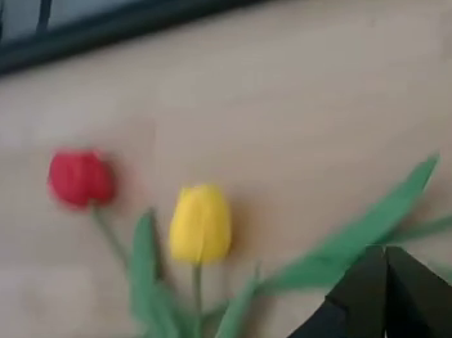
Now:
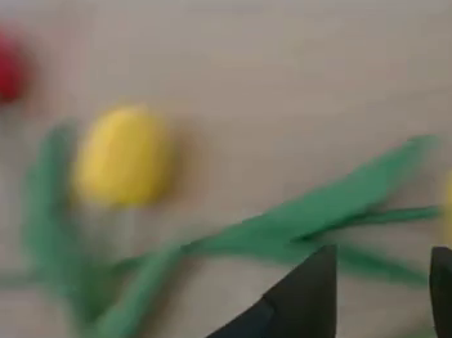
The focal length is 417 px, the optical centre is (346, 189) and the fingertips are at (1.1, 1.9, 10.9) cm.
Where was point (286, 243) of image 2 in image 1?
[338, 268]
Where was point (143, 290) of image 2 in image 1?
[230, 329]
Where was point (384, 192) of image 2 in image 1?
[406, 209]
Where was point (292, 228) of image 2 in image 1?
[340, 254]
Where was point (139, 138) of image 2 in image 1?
[210, 206]
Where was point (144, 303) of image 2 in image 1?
out of view
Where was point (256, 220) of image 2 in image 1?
[310, 254]
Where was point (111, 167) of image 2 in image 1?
[190, 234]
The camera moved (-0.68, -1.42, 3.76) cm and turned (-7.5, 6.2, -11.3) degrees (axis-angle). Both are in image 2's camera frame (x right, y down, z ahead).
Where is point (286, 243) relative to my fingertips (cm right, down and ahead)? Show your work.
Same point in image 1: (338, 268)
Lens distortion: small
With the camera's turn undone = (338, 268) rotated by (7.5, -6.2, 11.3) degrees = (283, 206)
Disparity in y = 206 − 243 = -37 px
Pixels from centre = 206 − 189 = 17 px
Depth = (focal length × move down − pixels from centre × move ahead) ÷ disparity = (417 × (-1.42) − 17 × 3.76) ÷ (-37) = (-592.14 − 63.92) ÷ (-37) = -656.06 ÷ (-37) = 17.7 cm
Right of the camera = (x − centre x) × depth ÷ focal length = (286 − 346) × 17.7 ÷ 417 = -2.5 cm
Down from the camera = (y − centre y) × depth ÷ focal length = (243 − 189) × 17.7 ÷ 417 = 2.3 cm
From the fingertips = (right, down, depth) − fingertips = (-2.5, 2.3, 17.7) − (1.1, 1.9, 10.9) = (-3.6, 0.4, 6.8) cm
Between the fingers? no
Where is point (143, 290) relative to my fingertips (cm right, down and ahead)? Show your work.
Same point in image 1: (230, 329)
Lens distortion: small
With the camera's turn undone = (230, 329) rotated by (7.5, -6.2, 11.3) degrees = (164, 245)
Disparity in y = 245 − 290 = -45 px
Pixels from centre = 245 − 189 = 56 px
Depth = (focal length × move down − pixels from centre × move ahead) ÷ disparity = (417 × (-1.42) − 56 × 3.76) ÷ (-45) = (-592.14 − 210.56) ÷ (-45) = -802.7 ÷ (-45) = 17.8 cm
Right of the camera ≈ -8.8 cm
Down from the camera ≈ 4.4 cm
From the fingertips = (right, down, depth) − fingertips = (-8.8, 4.4, 17.8) − (1.1, 1.9, 10.9) = (-9.9, 2.5, 6.9) cm
Between the fingers? no
